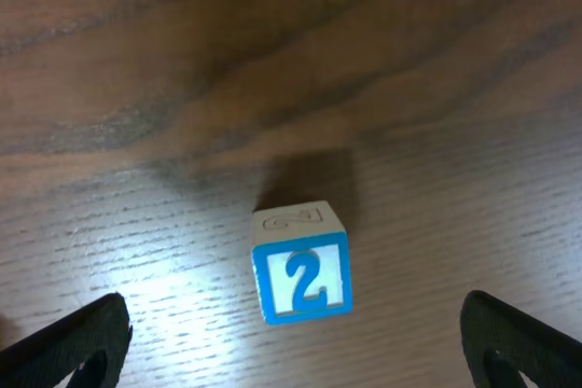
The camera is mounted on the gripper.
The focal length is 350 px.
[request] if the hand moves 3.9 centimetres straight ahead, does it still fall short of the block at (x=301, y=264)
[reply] No
